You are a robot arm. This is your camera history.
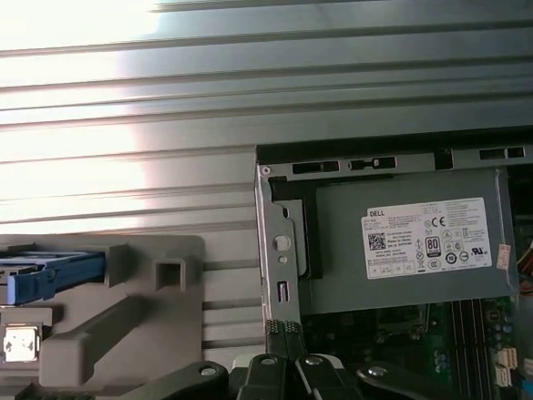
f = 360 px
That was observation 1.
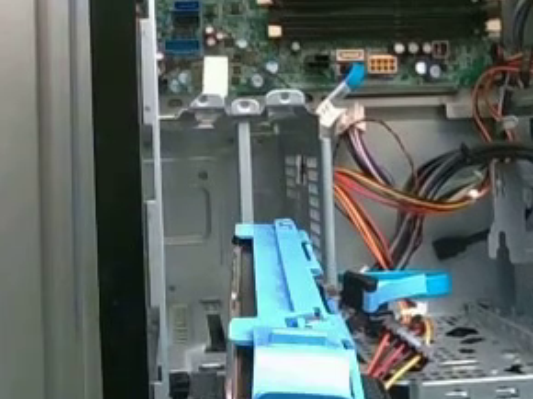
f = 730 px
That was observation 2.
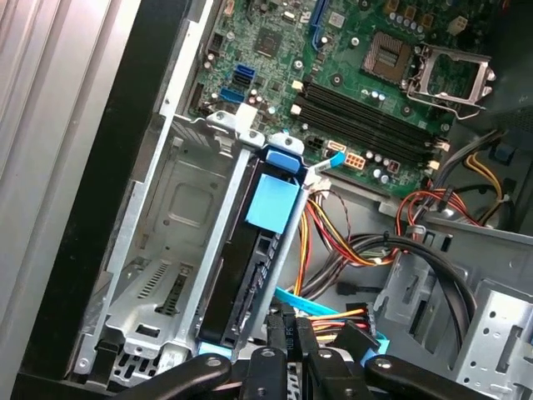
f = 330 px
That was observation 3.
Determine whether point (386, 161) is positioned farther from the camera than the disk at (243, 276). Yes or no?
yes
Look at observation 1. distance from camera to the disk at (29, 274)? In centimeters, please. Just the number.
21.5
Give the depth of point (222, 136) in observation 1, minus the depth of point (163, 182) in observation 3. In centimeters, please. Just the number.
7.0
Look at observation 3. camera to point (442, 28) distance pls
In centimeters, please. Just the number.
31.2
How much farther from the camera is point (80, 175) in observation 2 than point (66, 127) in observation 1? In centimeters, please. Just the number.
9.4
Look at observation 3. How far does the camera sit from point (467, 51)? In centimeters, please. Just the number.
31.3
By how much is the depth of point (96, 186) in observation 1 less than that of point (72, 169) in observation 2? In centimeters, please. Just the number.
9.5
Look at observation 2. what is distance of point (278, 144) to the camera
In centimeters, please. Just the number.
46.8
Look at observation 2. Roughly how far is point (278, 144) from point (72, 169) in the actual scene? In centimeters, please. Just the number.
13.4
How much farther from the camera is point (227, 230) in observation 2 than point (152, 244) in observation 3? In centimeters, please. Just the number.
16.5
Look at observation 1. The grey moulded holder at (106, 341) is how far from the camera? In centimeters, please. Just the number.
27.4
